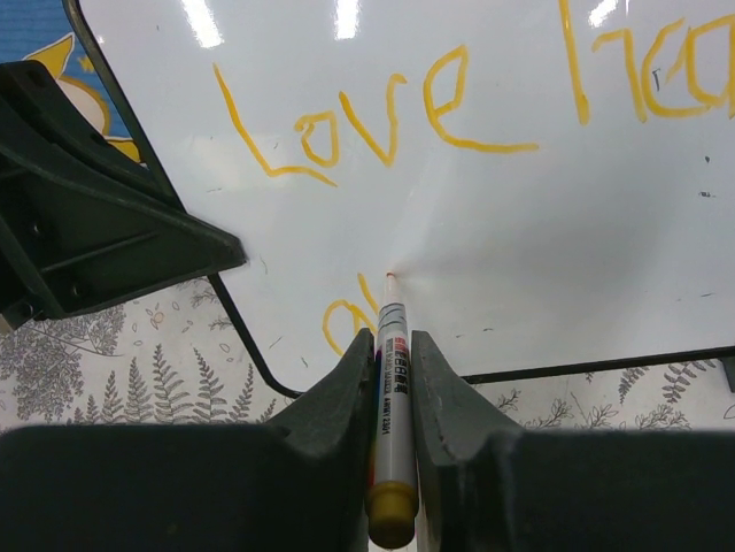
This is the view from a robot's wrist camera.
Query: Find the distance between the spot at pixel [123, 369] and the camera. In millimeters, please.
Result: 338 millimeters.
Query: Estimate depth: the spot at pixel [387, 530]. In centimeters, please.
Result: 8.1 centimeters, roughly.
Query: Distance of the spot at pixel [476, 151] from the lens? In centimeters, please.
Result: The depth is 17.7 centimeters.
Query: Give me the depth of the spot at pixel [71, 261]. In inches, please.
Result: I'd estimate 8.4 inches.
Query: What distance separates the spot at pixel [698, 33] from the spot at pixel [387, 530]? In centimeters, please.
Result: They're about 16.3 centimeters apart.
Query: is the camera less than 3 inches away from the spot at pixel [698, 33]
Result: No.
